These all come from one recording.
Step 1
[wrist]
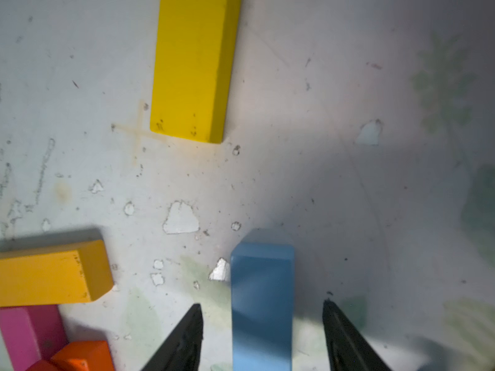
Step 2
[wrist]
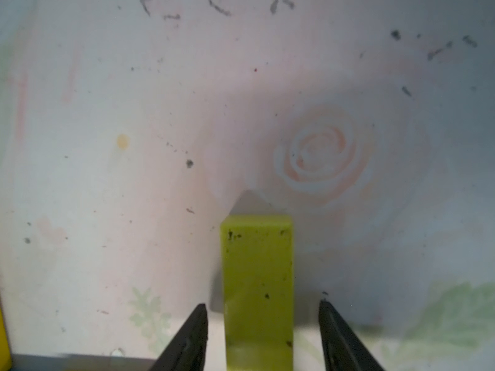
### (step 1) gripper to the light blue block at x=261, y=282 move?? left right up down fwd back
Right by 2 millimetres, up by 11 millimetres, forward by 4 millimetres.

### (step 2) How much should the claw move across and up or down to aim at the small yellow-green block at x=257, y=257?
Right by 0 millimetres, up by 29 millimetres.

